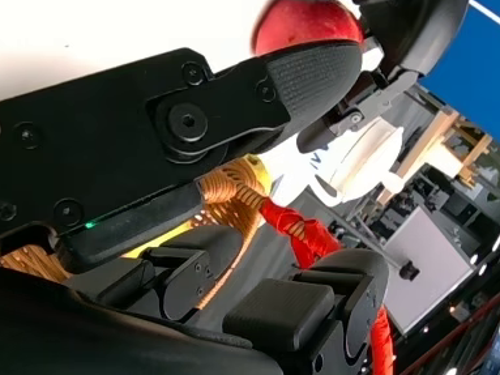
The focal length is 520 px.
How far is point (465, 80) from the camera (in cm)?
121.7
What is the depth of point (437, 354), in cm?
560.1
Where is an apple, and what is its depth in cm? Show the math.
Pixel: (303, 24)
Endpoints: (256, 26), (356, 18)
Size in pixels = √((356 - 256)² + (26 - 18)²) = 100 px
Actual size ≈ 7.2 cm
Depth = focal length · actual size / size in pixels = 520 · 7.2 / 100 = 37.4 cm
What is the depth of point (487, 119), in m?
1.226
